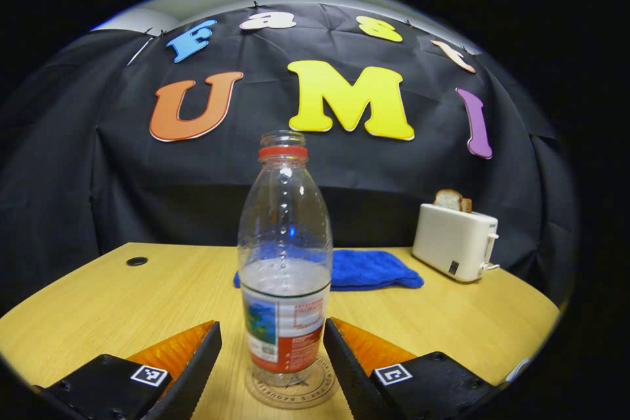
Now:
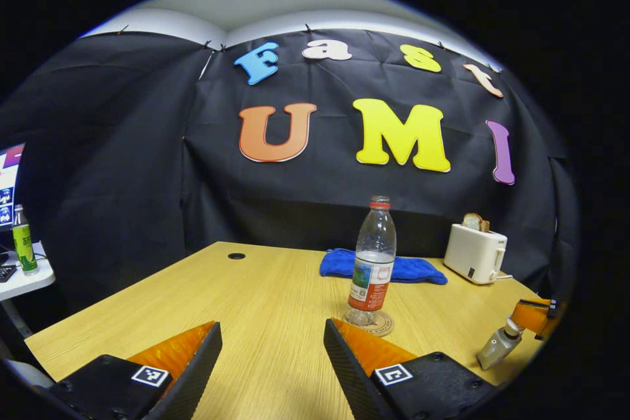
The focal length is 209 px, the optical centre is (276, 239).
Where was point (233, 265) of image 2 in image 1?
[127, 274]
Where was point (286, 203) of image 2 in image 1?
[198, 189]
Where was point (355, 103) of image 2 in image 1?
[290, 66]
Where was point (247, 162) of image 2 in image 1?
[155, 143]
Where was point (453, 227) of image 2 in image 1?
[423, 207]
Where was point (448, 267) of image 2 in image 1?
[420, 261]
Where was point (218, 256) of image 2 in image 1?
[115, 263]
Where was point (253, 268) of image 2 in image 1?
[149, 277]
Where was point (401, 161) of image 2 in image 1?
[349, 127]
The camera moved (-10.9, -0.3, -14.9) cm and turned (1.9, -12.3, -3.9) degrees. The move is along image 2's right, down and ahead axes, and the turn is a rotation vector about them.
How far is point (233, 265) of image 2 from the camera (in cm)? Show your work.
Same point in image 1: (127, 274)
Lens distortion: too large to triangulate
Depth: about 52.5 cm
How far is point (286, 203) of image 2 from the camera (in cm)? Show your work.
Same point in image 1: (198, 189)
Lens distortion: too large to triangulate
Depth: about 67.4 cm
